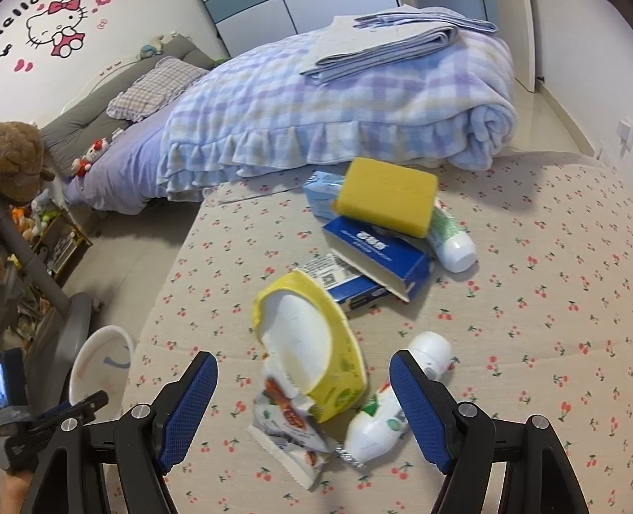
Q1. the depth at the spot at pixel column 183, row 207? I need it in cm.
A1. 112.1 cm

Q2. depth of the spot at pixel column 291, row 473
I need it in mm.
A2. 172 mm

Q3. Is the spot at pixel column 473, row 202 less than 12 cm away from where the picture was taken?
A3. no

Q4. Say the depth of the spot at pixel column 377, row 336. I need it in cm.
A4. 23.7 cm

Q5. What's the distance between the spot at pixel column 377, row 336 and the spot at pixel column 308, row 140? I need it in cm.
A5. 26.3 cm

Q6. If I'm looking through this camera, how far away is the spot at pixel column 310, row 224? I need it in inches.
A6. 13.8 in

